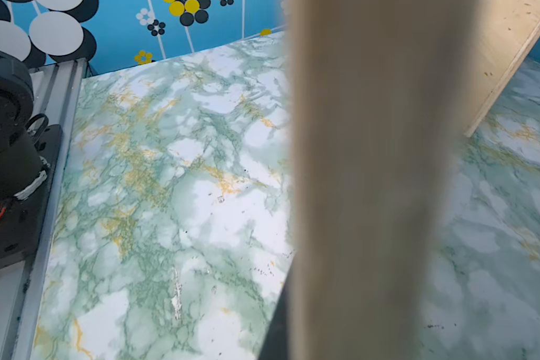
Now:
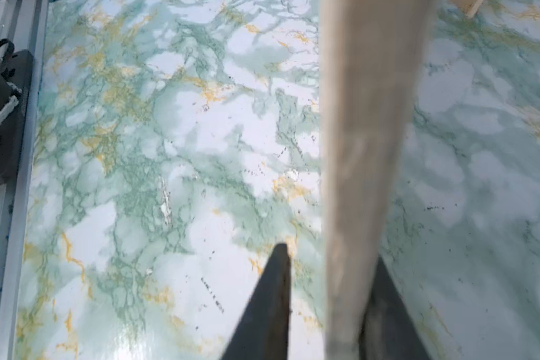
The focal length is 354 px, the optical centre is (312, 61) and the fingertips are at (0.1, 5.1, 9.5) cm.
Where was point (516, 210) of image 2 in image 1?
[513, 336]
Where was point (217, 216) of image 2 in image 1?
[226, 315]
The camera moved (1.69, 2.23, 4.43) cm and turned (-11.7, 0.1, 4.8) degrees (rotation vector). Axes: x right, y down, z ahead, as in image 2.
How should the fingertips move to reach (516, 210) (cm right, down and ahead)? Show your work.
In image 1: (513, 336)
Lens distortion: small, but non-square pixels can throw off triangulation
Depth by eye ≈ 25.7 cm
Right of the camera ≈ 14.7 cm
Down from the camera ≈ 10.2 cm
Offset = (right, down, depth) − fingertips = (14.7, 10.2, 25.7) − (0.1, 5.1, 9.5) = (14.6, 5.1, 16.2) cm
Would closing now pinch that exact spot? no
